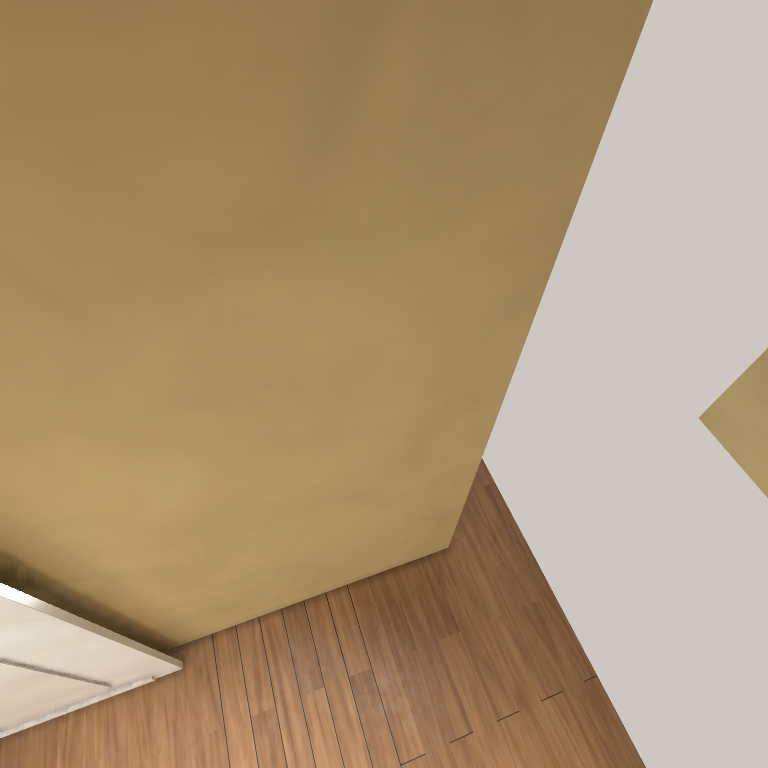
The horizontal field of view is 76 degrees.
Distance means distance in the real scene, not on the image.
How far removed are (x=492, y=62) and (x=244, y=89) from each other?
0.334 meters

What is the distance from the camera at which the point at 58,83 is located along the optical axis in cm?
52.1

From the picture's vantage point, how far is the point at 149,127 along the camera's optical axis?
1.911 ft

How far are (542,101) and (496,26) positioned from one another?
0.145 m

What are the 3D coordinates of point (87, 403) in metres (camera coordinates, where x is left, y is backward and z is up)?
(0.541, -0.892, -0.036)

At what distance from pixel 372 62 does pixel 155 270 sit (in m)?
0.419

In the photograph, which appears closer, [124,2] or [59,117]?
[124,2]

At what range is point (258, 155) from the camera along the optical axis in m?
0.652

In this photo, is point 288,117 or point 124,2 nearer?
point 124,2

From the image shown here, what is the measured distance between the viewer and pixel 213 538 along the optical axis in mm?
1505

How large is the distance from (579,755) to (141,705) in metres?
1.872

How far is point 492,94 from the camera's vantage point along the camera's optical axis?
69.8cm

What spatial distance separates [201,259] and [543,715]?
2.337 metres

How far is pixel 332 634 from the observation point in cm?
229.1

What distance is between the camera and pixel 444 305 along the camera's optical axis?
3.355 feet

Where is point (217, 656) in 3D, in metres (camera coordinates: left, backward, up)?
(0.759, -2.230, -1.243)

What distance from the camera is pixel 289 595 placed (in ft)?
7.336

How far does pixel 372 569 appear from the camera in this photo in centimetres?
237.2

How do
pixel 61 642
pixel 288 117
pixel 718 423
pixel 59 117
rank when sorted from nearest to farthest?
pixel 59 117 < pixel 288 117 < pixel 61 642 < pixel 718 423

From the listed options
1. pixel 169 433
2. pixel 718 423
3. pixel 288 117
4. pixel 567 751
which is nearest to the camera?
pixel 288 117

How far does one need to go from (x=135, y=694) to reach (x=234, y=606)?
609 mm

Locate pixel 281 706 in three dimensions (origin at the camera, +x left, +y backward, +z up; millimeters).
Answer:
(445, -2121, -1399)

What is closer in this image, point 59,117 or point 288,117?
point 59,117
